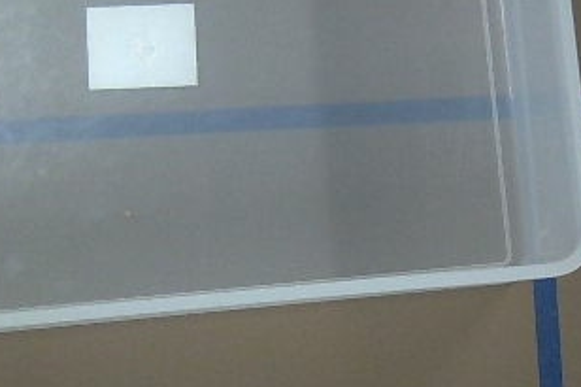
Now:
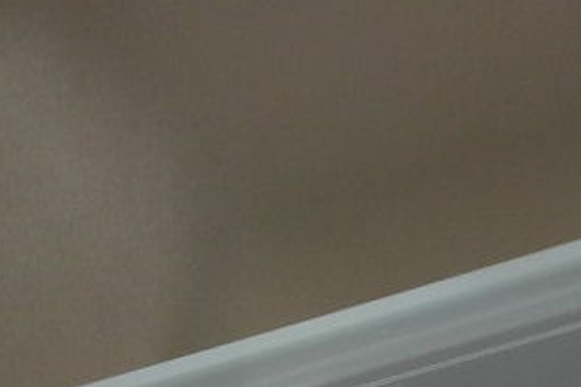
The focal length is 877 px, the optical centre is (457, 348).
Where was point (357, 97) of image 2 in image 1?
out of view
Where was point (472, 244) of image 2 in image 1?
out of view
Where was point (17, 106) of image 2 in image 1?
out of view
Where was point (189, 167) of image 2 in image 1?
out of view
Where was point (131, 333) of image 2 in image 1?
out of view
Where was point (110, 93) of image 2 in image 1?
out of view
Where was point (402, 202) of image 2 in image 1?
out of view
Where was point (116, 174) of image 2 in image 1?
out of view
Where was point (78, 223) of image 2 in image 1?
out of view
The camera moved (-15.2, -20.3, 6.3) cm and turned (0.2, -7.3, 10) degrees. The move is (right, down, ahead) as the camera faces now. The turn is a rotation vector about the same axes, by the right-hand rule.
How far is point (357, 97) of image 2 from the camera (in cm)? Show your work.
In image 1: out of view, so can't triangulate
Depth by eye ~ 33.4 cm
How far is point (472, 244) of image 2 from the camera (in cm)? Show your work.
In image 1: out of view, so can't triangulate
Depth by eye ~ 32.9 cm
